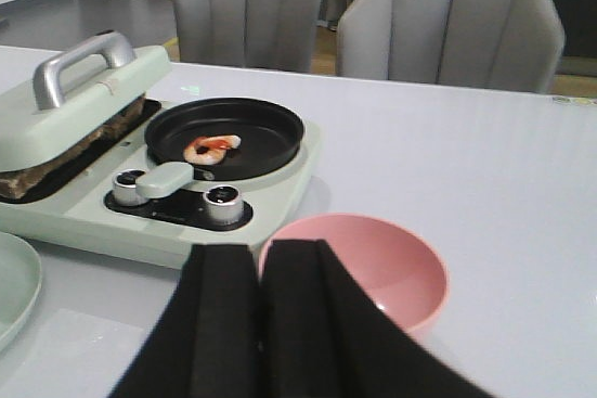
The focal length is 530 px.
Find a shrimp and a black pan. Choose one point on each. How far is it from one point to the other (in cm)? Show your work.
Shrimp: pixel (205, 150), depth: about 55.4 cm
Black pan: pixel (268, 128), depth: about 59.7 cm
Difference across the image: about 7.1 cm
Depth difference = 59.7 - 55.4 = 4.3 cm
Straight-line distance = sqrt(difference across the image^2 + depth difference^2) = sqrt(7.1^2 + 4.3^2) = 8.3 cm
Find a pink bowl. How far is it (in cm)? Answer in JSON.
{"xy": [403, 274], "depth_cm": 40.8}
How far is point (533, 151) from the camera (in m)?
0.671
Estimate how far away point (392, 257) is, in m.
0.413
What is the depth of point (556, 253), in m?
0.494
